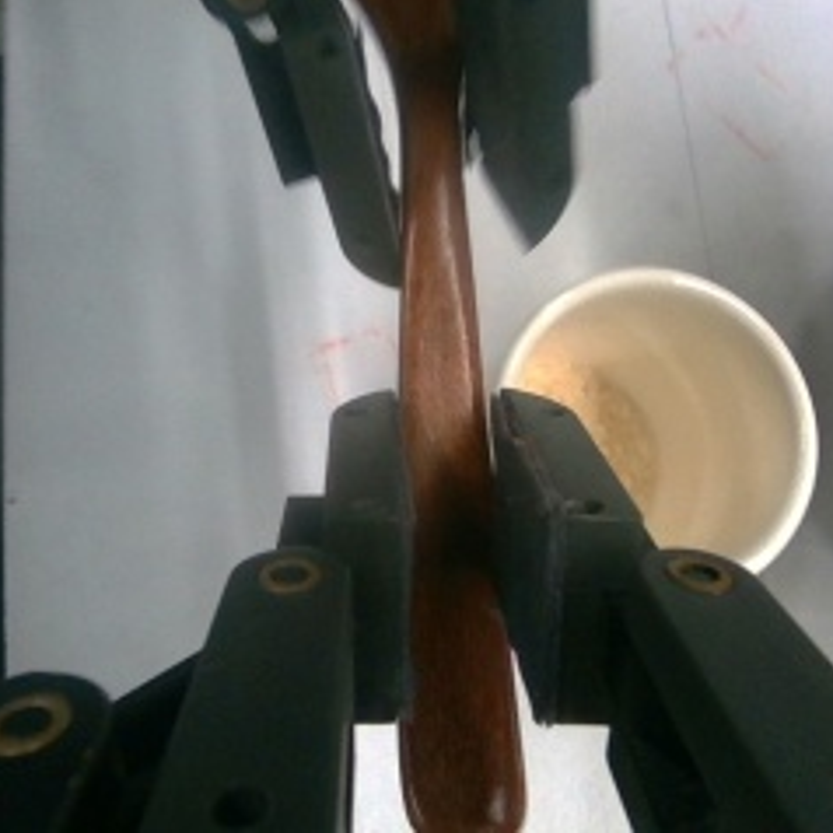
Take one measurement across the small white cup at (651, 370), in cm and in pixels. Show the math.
Real span ≈ 6.1 cm
Endpoints: (571, 288), (801, 523)
Span in the image = √((801 − 571)² + (523 − 288)²) = 329 px
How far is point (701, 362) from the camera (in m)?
0.163
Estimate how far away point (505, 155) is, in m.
0.091
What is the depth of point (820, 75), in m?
0.238
